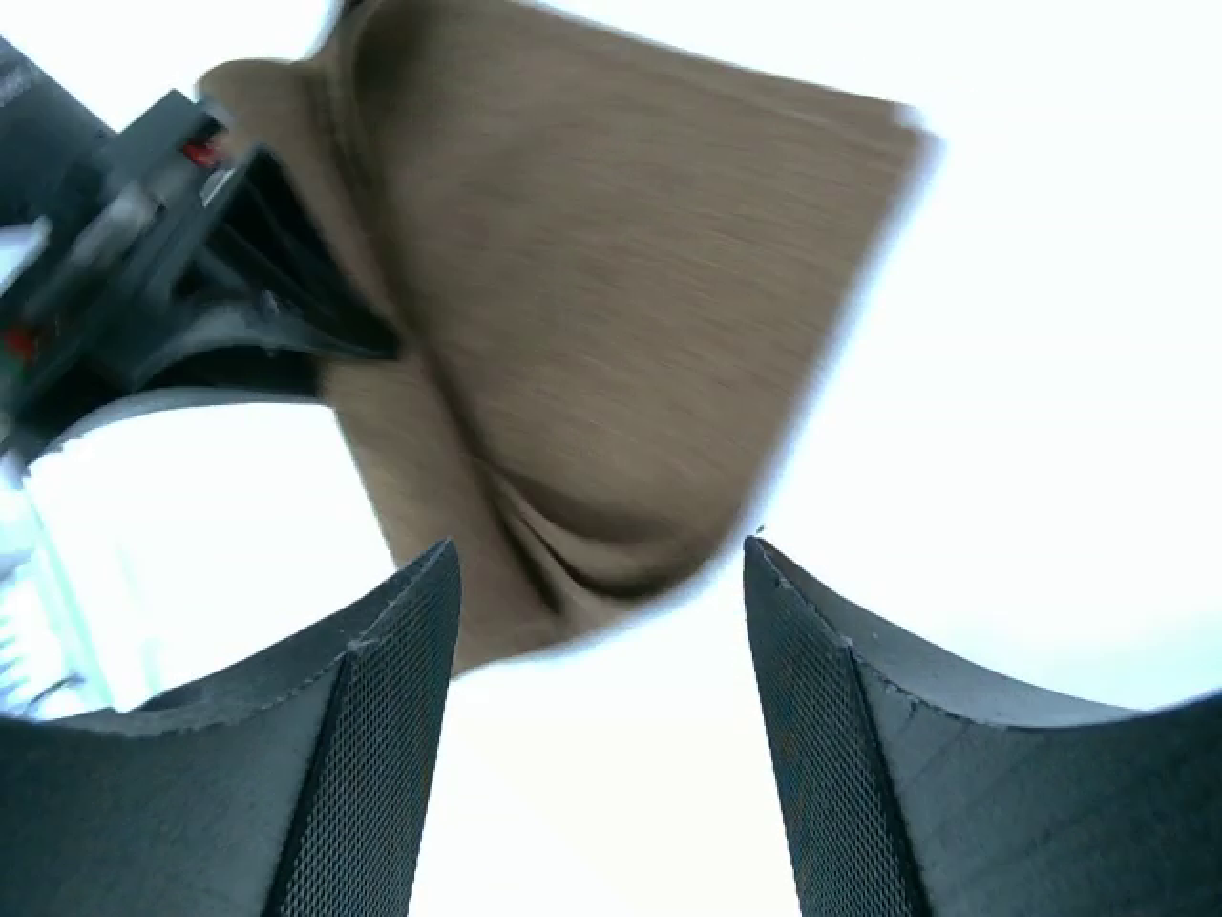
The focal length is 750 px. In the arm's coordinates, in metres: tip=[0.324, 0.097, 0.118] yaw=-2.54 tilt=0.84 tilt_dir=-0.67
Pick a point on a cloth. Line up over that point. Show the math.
Cloth: pixel (608, 230)
Where the gripper would land: (698, 500)
Gap right in the image ≈ -0.031 m
Gap up in the image ≈ 0.091 m
Image right, in the arm's axes = (cos(yaw), sin(yaw)) = (cos(-2.54), sin(-2.54)) = (-0.824, -0.566)
Image up, in the arm's axes = (-sin(yaw), cos(yaw)) = (0.566, -0.824)
Move = gap right × image right + gap up × image up = -0.031 × (-0.824, -0.566) + 0.091 × (0.566, -0.824) = (0.077, -0.057) m
Goal = tip + move = (0.324, 0.097) + (0.077, -0.057) = (0.401, 0.040) m
Length of the move = √(0.077² + (-0.057)²) = 0.096 m
Lined up already (within 0.02 m)? 0.096 ≥ 0.02, so no
